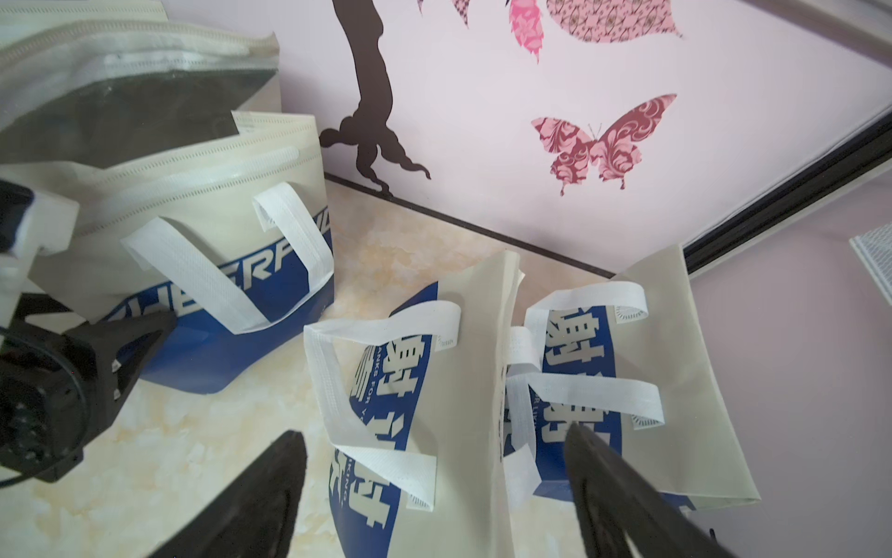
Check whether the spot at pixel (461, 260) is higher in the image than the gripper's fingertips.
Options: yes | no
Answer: yes
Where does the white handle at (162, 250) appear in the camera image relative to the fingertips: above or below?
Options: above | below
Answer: above
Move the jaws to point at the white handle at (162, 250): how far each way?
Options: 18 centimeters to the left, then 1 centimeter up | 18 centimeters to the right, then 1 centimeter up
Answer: 18 centimeters to the left, then 1 centimeter up
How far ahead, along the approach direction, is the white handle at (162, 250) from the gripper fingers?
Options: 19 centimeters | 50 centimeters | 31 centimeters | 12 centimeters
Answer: 12 centimeters
